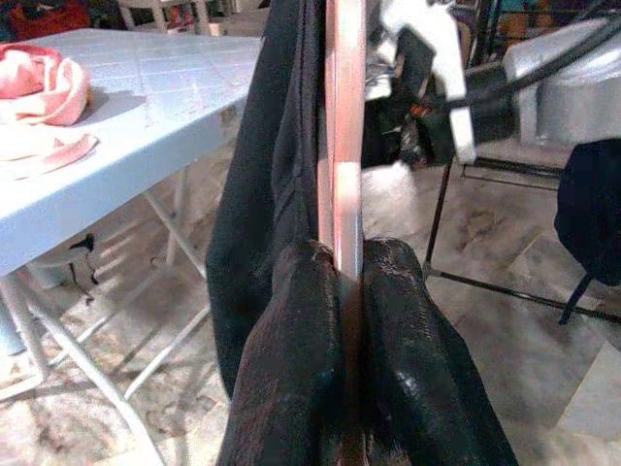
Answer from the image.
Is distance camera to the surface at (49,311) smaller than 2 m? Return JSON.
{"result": true}
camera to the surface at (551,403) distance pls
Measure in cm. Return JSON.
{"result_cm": 89.9}
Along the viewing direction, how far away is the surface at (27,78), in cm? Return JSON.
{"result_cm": 39.8}
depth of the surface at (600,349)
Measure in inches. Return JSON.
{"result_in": 39.3}
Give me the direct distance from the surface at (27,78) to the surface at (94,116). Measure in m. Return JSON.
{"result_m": 0.073}
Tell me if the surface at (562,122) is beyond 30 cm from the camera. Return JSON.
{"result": false}
